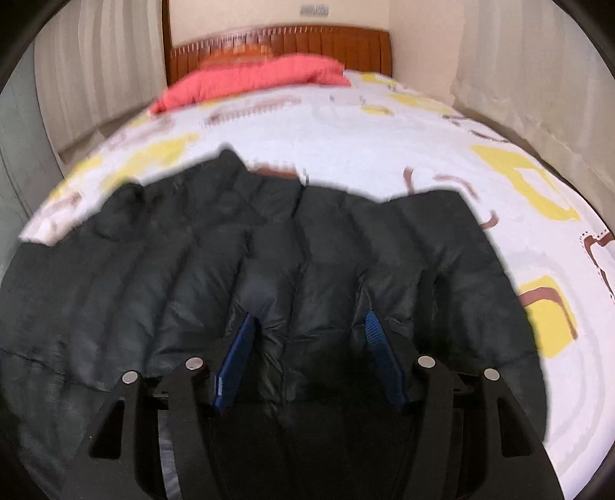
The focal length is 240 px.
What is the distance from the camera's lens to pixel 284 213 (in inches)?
7.36

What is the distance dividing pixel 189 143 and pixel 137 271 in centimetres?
35.0

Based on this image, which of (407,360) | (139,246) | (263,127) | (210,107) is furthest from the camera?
(210,107)

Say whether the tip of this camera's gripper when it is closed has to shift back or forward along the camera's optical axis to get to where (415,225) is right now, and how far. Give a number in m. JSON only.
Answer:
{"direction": "forward", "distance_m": 0.028}

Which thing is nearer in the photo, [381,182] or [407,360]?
[407,360]

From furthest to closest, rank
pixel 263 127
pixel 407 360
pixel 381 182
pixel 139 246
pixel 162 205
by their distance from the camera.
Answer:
pixel 263 127 > pixel 381 182 > pixel 162 205 > pixel 139 246 > pixel 407 360

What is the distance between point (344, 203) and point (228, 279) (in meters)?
0.110

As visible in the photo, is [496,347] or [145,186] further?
[145,186]

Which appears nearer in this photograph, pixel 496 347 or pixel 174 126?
pixel 496 347

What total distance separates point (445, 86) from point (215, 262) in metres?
1.040

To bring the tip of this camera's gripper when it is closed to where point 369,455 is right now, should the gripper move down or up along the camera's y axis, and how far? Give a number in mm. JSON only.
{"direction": "down", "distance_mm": 50}

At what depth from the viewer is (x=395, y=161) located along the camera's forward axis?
0.923ft

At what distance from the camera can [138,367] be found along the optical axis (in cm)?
9.6

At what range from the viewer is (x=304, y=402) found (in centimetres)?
9.7

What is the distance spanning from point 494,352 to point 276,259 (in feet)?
0.468

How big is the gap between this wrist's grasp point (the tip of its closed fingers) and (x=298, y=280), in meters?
0.028

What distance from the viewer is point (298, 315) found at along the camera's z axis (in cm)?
12.6

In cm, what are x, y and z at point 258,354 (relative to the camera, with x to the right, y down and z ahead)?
(-2.7, 4.8, 11.1)

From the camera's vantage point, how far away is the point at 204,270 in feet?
0.464

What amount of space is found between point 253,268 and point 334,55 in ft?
4.700

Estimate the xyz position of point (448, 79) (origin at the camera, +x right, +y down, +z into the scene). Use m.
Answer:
(0.536, -0.698, 0.609)

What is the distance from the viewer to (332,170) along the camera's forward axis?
264 millimetres

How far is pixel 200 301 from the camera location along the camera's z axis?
0.127m

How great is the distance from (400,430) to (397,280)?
0.086m

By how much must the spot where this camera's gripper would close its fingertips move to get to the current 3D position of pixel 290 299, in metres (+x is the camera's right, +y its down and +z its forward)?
(-0.013, -0.014, 0.002)

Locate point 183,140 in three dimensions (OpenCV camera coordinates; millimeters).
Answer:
(-264, -244, 396)

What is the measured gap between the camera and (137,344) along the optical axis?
104 millimetres
